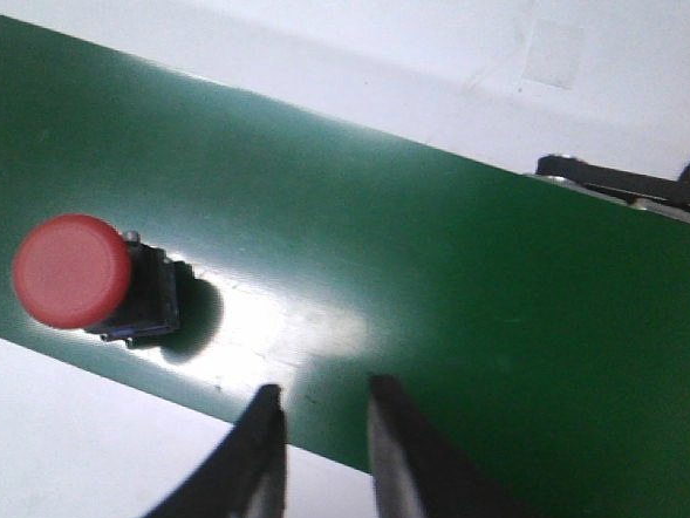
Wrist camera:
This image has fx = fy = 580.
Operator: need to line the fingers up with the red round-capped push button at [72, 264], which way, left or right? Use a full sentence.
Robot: Relative to the gripper, the red round-capped push button at [72, 264] is on the left.
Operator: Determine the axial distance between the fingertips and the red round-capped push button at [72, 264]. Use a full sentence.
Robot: The approach depth from the fingertips to the red round-capped push button at [72, 264] is about 2.9 inches.
